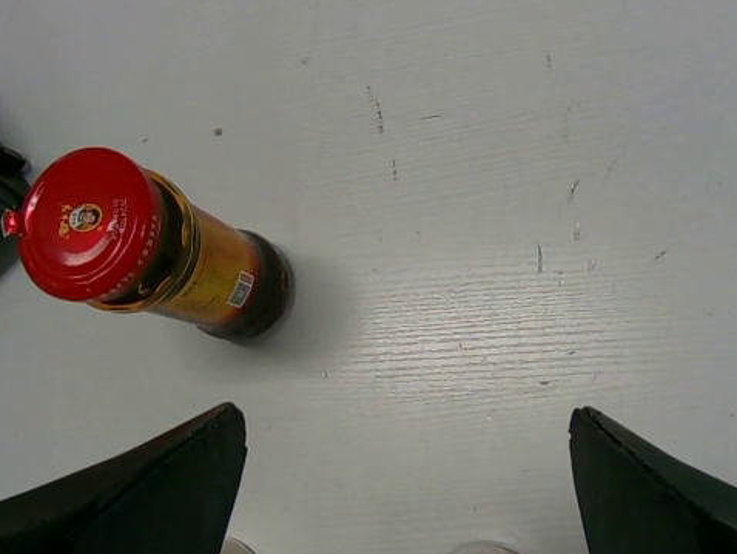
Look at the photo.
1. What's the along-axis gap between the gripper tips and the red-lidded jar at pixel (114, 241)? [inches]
Roughly 4.1in
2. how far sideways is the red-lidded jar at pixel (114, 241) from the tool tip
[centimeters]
Left: 12.2cm
